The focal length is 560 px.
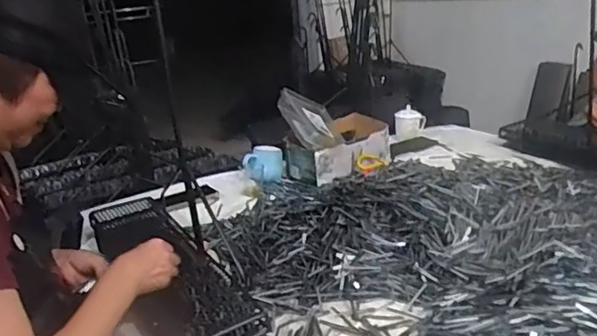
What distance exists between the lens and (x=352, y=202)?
3.729 feet

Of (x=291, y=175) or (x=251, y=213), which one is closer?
(x=251, y=213)

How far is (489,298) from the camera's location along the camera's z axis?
86.5 centimetres

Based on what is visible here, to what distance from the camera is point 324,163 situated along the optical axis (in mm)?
1428

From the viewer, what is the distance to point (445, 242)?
98.2 cm

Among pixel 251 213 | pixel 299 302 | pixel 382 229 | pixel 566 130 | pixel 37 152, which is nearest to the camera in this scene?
pixel 299 302

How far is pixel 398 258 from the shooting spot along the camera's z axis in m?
0.986

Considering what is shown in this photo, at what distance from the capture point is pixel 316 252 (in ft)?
3.442

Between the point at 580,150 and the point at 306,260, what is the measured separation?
2.724 ft

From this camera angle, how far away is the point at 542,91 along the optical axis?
95.23 inches

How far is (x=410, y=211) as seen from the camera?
3.473 feet

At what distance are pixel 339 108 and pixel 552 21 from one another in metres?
1.164

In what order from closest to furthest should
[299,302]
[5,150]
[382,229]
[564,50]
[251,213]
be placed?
[5,150] < [299,302] < [382,229] < [251,213] < [564,50]

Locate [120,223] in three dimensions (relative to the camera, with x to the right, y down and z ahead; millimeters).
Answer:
(-388, 121, 1216)

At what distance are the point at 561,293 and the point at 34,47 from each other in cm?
79.3

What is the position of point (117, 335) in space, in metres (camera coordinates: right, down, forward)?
(-0.287, 0.265, 0.883)

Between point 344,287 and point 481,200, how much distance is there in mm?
324

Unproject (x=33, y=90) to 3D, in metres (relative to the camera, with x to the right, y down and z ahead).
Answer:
(-0.360, -0.105, 0.757)

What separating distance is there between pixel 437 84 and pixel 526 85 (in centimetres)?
46.0

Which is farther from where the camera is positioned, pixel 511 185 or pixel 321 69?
pixel 321 69

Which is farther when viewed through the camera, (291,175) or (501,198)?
(291,175)

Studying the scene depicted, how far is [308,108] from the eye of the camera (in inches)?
59.38

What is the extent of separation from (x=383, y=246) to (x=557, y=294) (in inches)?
13.18
